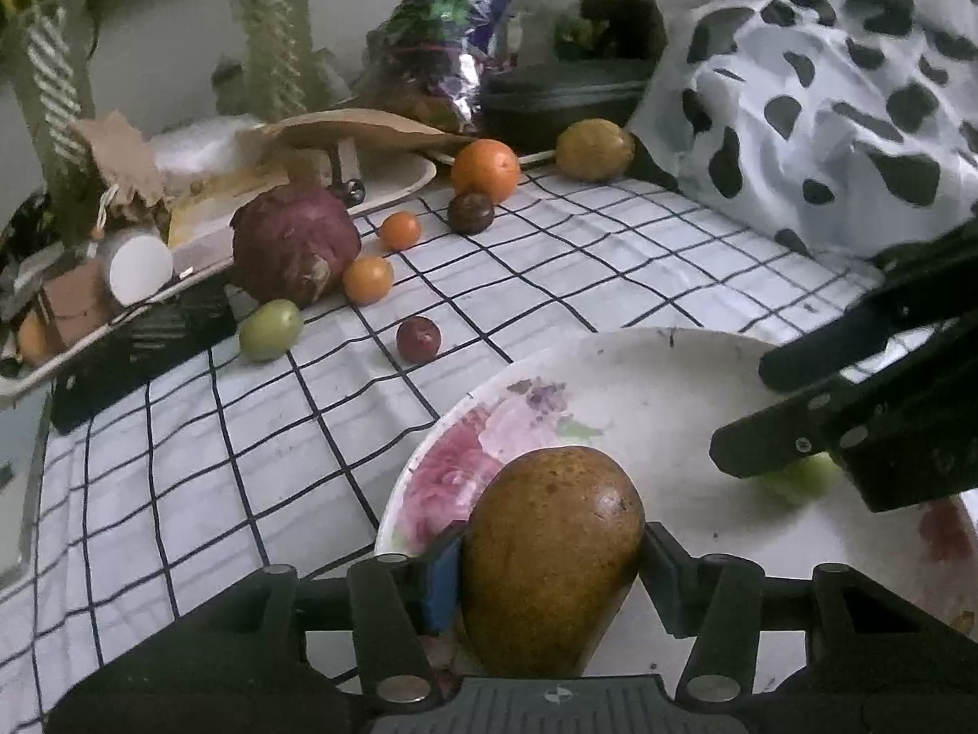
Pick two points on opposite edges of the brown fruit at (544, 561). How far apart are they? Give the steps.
True span ≈ 4.6 cm
Endpoints: (461, 550), (636, 575)
Span in the image = √((636 − 461)² + (575 − 550)²) = 177 px
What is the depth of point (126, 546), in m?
0.169
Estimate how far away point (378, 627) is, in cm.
7.6
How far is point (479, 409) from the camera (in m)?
0.187
